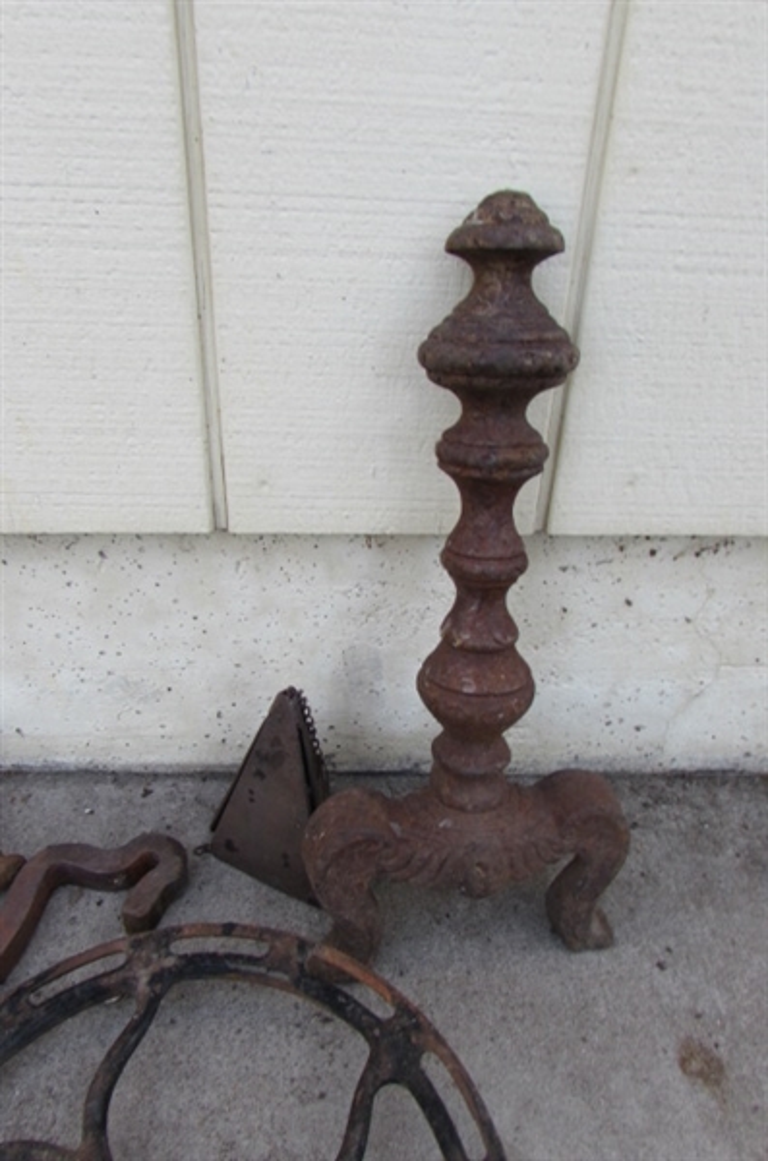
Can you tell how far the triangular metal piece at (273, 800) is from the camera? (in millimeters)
The triangular metal piece at (273, 800) sits about 606mm away.
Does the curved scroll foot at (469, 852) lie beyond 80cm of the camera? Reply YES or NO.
NO
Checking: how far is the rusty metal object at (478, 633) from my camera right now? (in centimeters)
About 55cm.
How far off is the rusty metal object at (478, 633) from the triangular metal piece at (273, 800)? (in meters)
Roughly 0.17m.
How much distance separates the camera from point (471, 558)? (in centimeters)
Around 53cm.
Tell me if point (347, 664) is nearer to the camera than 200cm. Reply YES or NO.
YES
